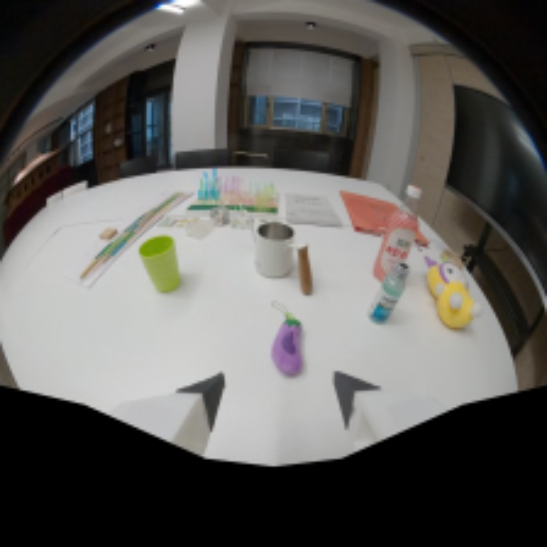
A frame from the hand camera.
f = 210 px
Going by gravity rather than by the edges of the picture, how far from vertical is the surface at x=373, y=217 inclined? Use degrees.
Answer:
approx. 90°
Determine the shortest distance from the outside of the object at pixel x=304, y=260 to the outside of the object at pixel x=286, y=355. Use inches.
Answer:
approx. 3.3 inches
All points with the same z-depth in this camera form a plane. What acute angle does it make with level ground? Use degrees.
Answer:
approx. 50°
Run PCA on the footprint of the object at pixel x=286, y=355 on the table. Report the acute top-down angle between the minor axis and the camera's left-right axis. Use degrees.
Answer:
approx. 4°
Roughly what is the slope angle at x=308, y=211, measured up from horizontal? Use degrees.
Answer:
approx. 1°
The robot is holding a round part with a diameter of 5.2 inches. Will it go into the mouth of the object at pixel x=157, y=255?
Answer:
no
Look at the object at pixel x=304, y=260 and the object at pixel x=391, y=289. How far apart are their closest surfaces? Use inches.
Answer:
approx. 4.3 inches
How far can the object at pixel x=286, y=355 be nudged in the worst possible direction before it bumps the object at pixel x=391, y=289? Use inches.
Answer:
approx. 5.2 inches
